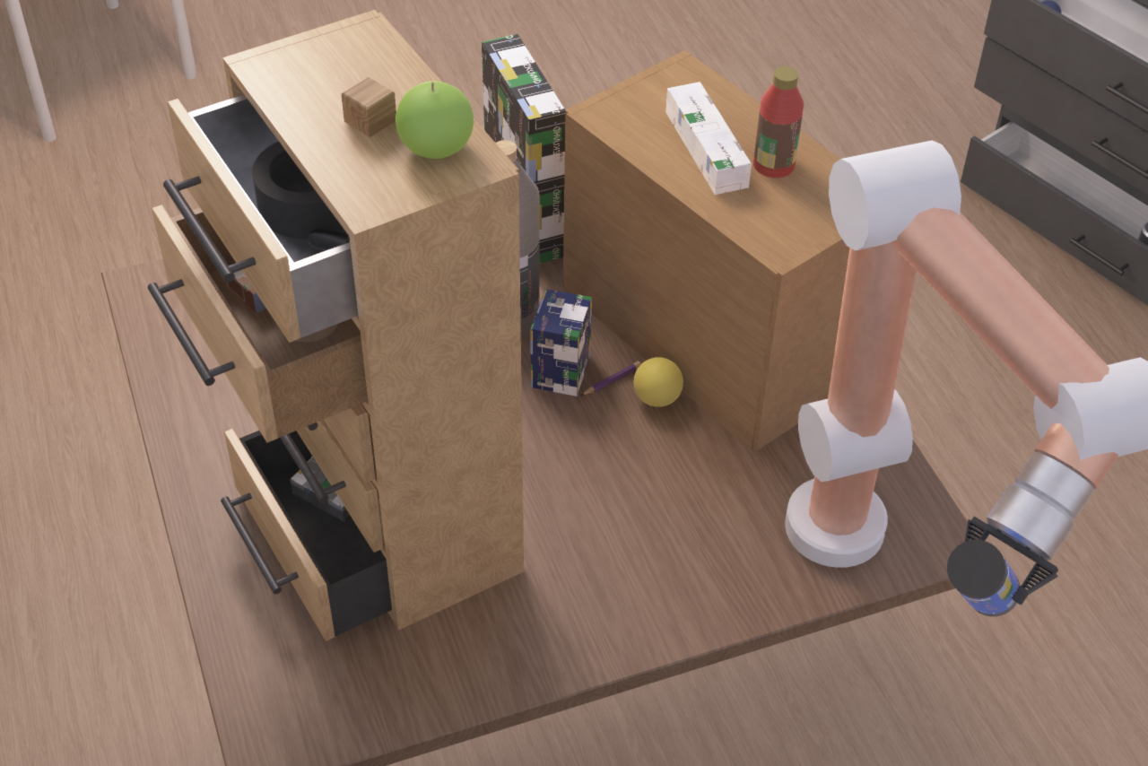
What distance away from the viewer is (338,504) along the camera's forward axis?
6.742 feet

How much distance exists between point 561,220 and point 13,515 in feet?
4.423

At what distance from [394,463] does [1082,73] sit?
6.765 feet

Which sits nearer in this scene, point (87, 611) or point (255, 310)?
point (255, 310)

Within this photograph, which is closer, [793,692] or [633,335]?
[633,335]

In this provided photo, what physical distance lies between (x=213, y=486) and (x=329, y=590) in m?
0.316

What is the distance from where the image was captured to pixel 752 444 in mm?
2181

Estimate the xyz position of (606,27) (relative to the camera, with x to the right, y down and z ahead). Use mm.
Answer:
(83, -902, 4185)

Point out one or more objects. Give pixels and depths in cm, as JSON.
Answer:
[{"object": "bottle", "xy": [778, 125], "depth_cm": 201.2}, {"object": "cube", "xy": [369, 107], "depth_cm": 158.8}]

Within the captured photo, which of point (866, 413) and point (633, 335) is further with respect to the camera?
point (633, 335)

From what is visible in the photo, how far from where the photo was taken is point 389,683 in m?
1.934

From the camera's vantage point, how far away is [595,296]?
232.4cm

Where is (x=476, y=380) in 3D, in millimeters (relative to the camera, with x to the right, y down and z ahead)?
(-103, -2, 1751)

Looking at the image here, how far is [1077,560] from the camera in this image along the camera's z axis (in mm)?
3061

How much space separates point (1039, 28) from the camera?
3320 mm

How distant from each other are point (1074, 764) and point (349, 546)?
55.12 inches

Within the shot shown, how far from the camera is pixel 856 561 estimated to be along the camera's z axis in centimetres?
204.8

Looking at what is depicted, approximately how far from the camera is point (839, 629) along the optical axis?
294.8cm
